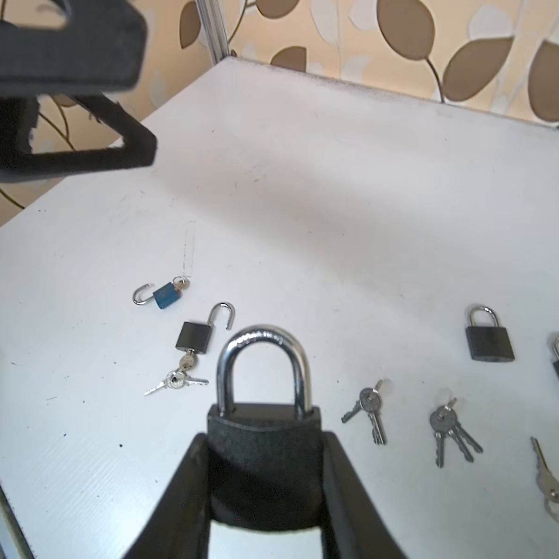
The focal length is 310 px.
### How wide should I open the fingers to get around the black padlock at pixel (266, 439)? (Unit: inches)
About 1.2 inches across.

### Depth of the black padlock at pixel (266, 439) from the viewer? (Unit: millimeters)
The depth is 80 millimeters.

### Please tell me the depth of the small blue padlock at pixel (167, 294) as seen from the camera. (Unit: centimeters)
About 37.1 centimeters.

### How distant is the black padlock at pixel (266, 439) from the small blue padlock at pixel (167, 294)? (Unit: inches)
Estimated: 12.3 inches.

